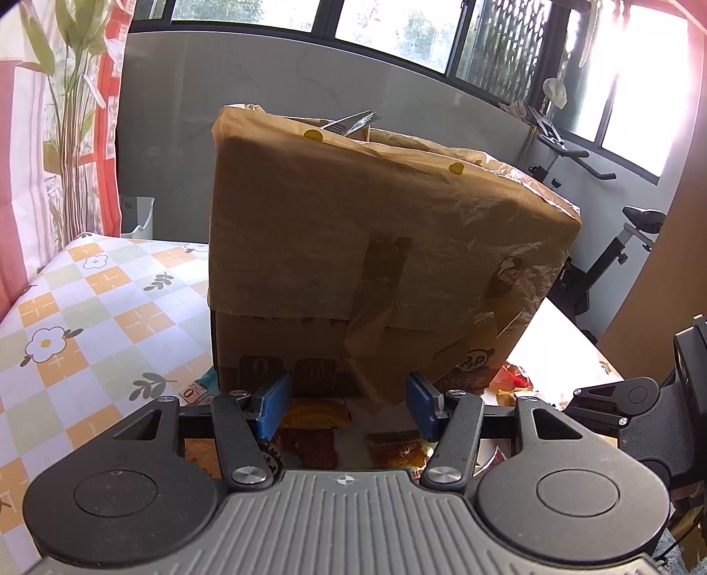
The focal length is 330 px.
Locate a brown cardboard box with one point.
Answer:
(380,266)

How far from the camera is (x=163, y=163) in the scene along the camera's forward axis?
45.72 inches

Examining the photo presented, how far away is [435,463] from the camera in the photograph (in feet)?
0.205

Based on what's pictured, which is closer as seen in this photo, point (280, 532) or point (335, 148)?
point (280, 532)

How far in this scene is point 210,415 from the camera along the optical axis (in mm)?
95

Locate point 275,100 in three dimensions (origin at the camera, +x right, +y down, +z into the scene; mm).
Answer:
(-292, -835, 1178)

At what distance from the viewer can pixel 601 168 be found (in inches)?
49.49

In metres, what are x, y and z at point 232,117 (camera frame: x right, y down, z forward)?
(-0.061, -0.098, 0.151)

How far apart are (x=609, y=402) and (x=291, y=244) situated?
273mm

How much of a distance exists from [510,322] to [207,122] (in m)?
1.348

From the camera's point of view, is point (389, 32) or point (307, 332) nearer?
point (307, 332)

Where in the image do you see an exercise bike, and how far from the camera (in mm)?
(619, 248), 1046 mm

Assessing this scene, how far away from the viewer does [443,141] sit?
1.540m

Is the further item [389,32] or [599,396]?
[389,32]

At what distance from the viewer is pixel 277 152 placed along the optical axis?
161mm

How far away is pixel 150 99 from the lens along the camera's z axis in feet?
3.198

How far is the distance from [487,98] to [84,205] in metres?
1.982

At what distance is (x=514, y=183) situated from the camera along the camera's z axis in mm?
202

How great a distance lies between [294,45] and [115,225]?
1024mm

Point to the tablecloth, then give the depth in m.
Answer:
[88, 301], 0.308 m

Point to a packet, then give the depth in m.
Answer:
(354, 122), 0.249 m
